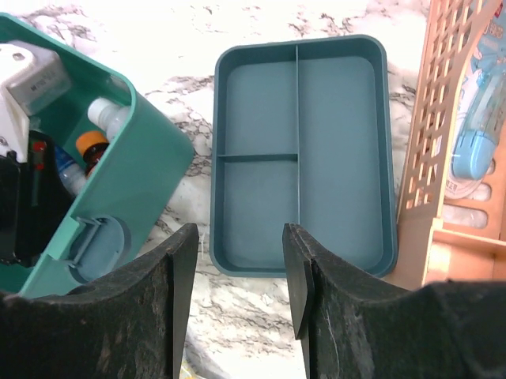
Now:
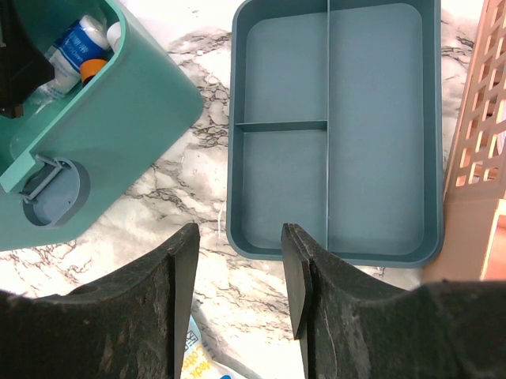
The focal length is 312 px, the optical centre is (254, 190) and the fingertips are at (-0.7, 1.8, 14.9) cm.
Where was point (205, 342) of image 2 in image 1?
[189, 359]
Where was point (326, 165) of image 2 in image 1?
[298, 191]
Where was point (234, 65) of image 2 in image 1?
[216, 106]
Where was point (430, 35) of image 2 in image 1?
[380, 81]
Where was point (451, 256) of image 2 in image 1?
[404, 268]
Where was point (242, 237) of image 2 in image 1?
[224, 257]
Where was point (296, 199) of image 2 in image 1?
[272, 221]
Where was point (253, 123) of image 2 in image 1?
[233, 155]
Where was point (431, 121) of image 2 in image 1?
[383, 153]
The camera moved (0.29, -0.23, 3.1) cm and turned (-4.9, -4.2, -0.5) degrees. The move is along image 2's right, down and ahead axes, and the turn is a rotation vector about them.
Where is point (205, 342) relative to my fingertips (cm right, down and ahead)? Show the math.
Same point in image 1: (189, 359)
Lens distortion: small
With the camera's turn undone = (189, 359) rotated by (4.9, 4.2, 0.5) degrees = (213, 324)
Disparity in y = 324 − 342 = -18 px
Pixels from centre = 324 − 190 = 134 px
Depth = (focal length × move down − pixels from centre × move ahead) / disparity = (312 × (-0.23) − 134 × 3.1) / (-18) = (-71.76 − 415.4) / (-18) = -487.16 / (-18) = 27.1 cm
Right of the camera = (x − centre x) × depth / focal length = (205 − 254) × 27.1 / 312 = -4.3 cm
Down from the camera = (y − centre y) × depth / focal length = (342 − 190) × 27.1 / 312 = 13.2 cm
Offset = (right, down, depth) − fingertips = (-4.3, 13.2, 27.1) − (-0.7, 1.8, 14.9) = (-3.6, 11.4, 12.2) cm
Would the fingertips close on that exact spot? no
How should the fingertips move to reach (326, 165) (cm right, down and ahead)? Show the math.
Same point in image 1: (298, 191)
Lens distortion: small
With the camera's turn undone = (298, 191) rotated by (4.9, 4.2, 0.5) degrees = (322, 165)
Disparity in x = 322 − 326 = -4 px, too small to triangulate
Depth by eye ≈ 24.0 cm
Right of the camera = (x − centre x) × depth / focal length = (326 − 254) × 24.0 / 312 = 5.5 cm
Down from the camera = (y − centre y) × depth / focal length = (165 − 190) × 24.0 / 312 = -1.9 cm
Offset = (right, down, depth) − fingertips = (5.5, -1.9, 24.0) − (-0.7, 1.8, 14.9) = (6.2, -3.7, 9.1) cm
Would the fingertips close on that exact spot? no
